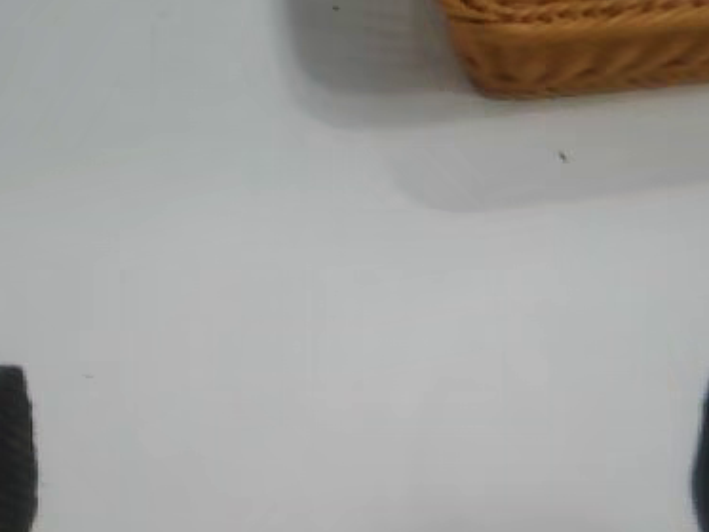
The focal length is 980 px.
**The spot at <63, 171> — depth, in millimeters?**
414mm

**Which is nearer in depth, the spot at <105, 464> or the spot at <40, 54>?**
The spot at <105, 464>

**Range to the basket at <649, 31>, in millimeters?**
369mm

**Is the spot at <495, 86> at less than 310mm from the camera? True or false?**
False

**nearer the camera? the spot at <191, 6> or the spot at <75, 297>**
The spot at <75, 297>

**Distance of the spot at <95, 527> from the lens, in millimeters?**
332mm

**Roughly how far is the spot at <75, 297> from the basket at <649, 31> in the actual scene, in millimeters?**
242mm

